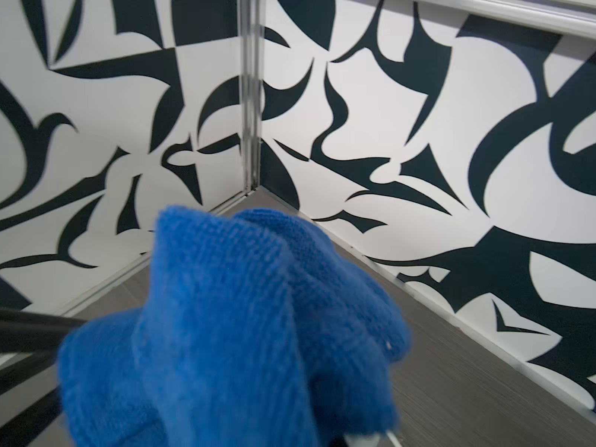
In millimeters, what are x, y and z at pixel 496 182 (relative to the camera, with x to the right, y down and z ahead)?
(275, -53, 352)

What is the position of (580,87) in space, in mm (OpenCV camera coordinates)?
(295, -132, 269)

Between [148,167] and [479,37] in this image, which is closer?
[479,37]

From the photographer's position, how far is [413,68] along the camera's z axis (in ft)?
1.119

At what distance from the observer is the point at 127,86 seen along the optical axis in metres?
0.349

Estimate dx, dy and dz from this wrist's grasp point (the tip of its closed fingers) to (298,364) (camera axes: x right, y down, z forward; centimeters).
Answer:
(0.1, -1.9, -3.4)

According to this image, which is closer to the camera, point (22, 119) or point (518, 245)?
point (22, 119)

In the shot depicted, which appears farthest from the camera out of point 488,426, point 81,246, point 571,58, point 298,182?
point 298,182

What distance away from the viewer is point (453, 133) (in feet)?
1.155

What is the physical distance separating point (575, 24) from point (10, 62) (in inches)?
22.00

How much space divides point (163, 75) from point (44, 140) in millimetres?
175

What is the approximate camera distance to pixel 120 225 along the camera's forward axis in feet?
1.439

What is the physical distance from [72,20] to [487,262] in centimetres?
63.6

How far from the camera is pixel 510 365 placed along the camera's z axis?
1.426 ft

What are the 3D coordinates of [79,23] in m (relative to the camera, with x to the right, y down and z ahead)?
(-0.252, -0.215, 0.284)

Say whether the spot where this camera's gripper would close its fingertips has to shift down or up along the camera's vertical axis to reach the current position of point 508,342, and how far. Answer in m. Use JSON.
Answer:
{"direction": "down", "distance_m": 0.145}

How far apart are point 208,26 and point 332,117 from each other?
237 millimetres

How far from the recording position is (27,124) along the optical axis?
29.1 cm

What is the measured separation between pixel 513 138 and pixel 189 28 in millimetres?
469

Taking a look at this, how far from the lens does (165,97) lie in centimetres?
39.5

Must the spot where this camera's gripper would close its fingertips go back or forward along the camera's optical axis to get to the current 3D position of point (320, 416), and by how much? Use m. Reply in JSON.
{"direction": "back", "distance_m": 0.029}

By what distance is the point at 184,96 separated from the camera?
41.8 centimetres

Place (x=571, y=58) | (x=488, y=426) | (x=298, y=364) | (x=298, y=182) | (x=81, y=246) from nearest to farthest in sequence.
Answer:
(x=298, y=364)
(x=571, y=58)
(x=488, y=426)
(x=81, y=246)
(x=298, y=182)

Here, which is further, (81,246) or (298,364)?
(81,246)

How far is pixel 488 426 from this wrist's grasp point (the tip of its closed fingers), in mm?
440

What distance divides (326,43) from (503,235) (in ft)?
1.249

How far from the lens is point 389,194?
45.2 cm
